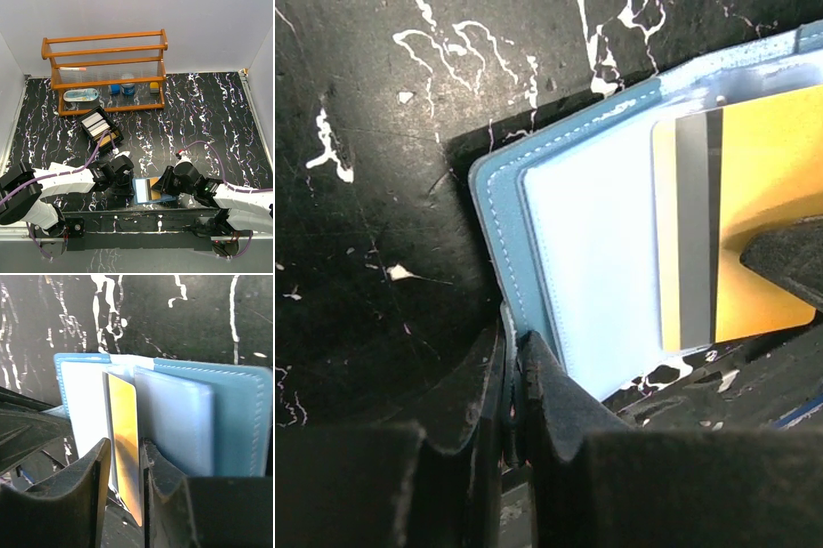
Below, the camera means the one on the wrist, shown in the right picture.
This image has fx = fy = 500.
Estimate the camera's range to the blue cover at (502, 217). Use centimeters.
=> 11.8 cm
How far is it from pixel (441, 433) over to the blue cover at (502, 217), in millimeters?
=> 59 mm
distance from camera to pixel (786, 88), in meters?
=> 0.139 m
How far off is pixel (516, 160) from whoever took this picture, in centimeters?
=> 11.5 cm
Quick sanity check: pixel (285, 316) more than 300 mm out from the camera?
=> No
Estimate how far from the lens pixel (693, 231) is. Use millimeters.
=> 149 mm
